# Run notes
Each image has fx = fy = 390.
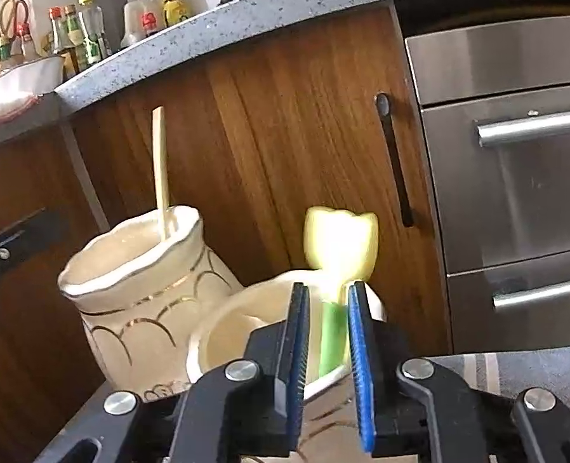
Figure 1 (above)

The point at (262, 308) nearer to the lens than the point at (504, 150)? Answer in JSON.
{"result": true}
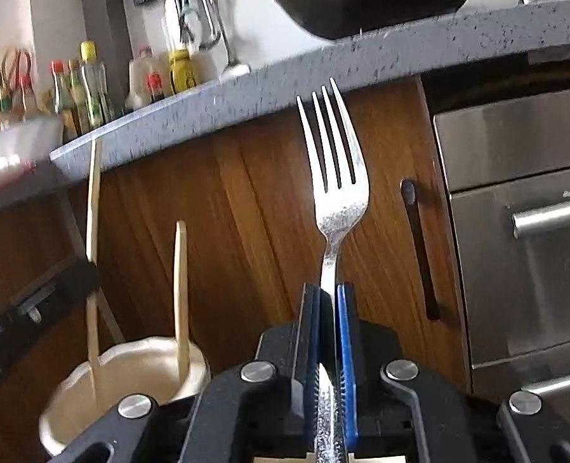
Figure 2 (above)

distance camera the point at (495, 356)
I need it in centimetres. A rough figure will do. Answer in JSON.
{"result_cm": 39}
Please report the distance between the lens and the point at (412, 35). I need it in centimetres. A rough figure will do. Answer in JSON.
{"result_cm": 29}
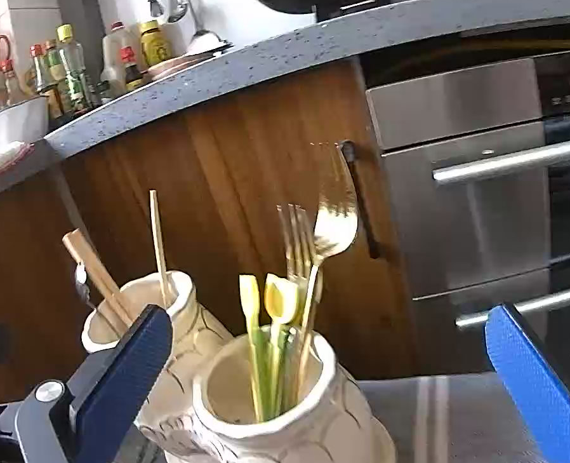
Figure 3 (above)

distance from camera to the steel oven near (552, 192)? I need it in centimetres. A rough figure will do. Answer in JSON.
{"result_cm": 41}
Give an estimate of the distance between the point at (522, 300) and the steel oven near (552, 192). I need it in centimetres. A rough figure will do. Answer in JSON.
{"result_cm": 17}
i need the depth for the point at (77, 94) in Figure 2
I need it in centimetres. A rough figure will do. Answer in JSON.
{"result_cm": 73}
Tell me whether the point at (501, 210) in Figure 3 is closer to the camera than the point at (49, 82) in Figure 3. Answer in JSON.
{"result": true}
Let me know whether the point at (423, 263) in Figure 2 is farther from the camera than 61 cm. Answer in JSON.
{"result": false}
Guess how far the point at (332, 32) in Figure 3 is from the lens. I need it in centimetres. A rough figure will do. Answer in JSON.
{"result_cm": 36}
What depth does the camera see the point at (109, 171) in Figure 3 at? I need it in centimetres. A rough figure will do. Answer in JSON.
{"result_cm": 52}
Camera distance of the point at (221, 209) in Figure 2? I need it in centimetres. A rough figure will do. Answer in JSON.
{"result_cm": 42}
